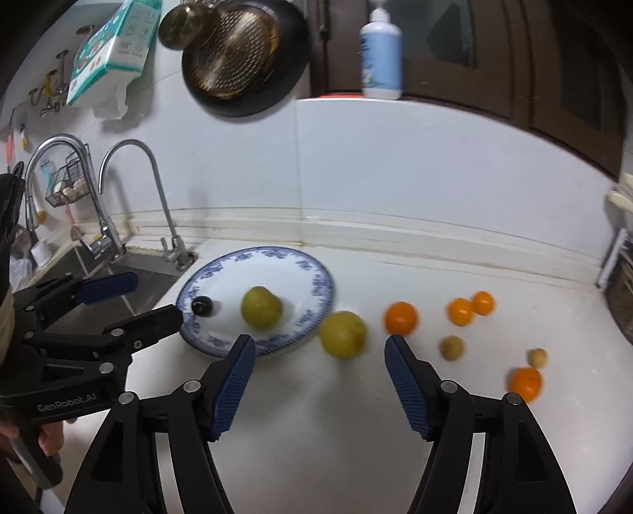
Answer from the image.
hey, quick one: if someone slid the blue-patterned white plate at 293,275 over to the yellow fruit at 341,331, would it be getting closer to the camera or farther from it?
Closer.
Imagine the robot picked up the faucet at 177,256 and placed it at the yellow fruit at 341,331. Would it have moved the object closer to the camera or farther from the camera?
Closer.
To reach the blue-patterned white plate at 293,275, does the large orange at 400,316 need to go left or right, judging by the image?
Left.
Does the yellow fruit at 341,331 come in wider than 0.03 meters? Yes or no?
Yes.
